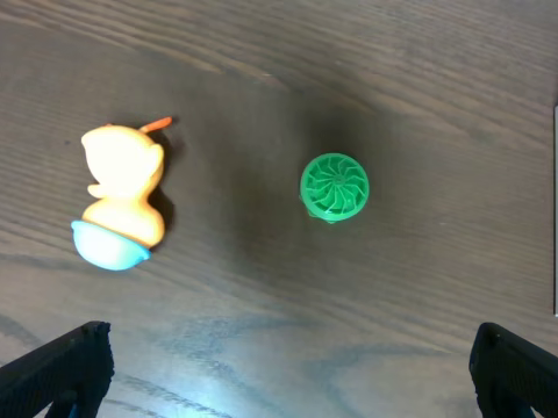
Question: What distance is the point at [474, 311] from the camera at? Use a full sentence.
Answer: The estimated depth of the point at [474, 311] from the camera is 11.5 inches.

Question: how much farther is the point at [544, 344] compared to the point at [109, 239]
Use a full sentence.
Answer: Along the depth axis, the point at [544, 344] lies beyond the point at [109, 239] by 1.8 inches.

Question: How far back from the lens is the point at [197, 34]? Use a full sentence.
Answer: The image puts the point at [197, 34] at a depth of 13.1 inches.

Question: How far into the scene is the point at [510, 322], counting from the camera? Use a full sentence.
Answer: The point at [510, 322] is at a depth of 11.5 inches.

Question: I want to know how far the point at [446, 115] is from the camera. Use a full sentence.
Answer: The z-distance from the camera to the point at [446, 115] is 12.9 inches.

